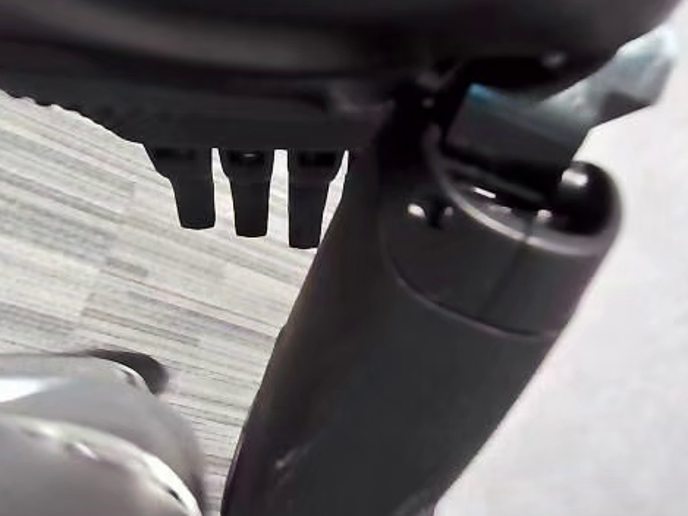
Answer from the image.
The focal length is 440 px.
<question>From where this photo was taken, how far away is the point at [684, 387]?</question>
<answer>About 52.7 centimeters.</answer>
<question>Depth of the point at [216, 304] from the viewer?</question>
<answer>I'd estimate 66.2 centimeters.</answer>
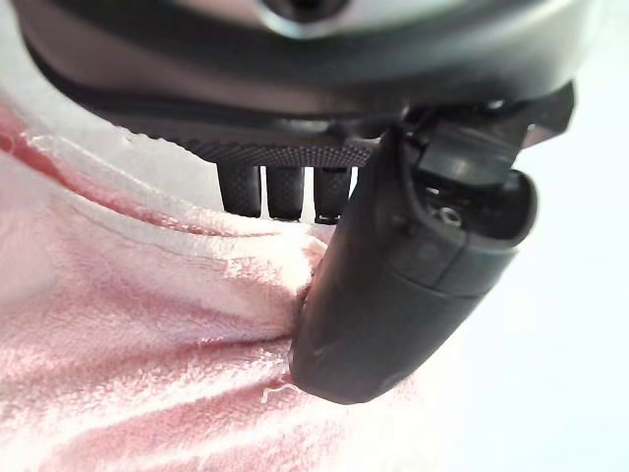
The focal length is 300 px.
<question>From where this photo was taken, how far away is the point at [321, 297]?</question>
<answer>About 7.7 centimeters.</answer>
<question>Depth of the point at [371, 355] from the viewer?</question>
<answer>I'd estimate 7.4 centimeters.</answer>
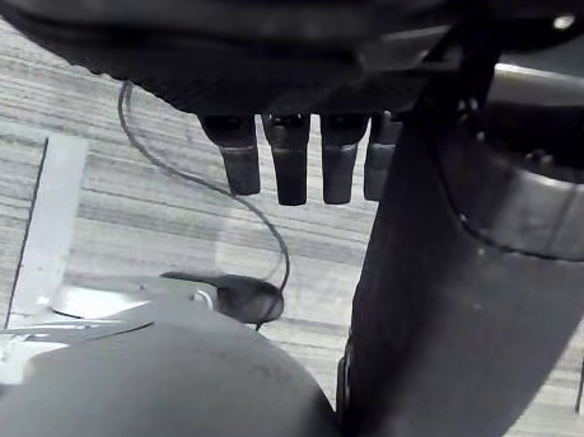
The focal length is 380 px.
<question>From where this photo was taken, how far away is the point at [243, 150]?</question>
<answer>About 15.8 centimeters.</answer>
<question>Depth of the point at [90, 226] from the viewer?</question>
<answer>I'd estimate 58.0 centimeters.</answer>
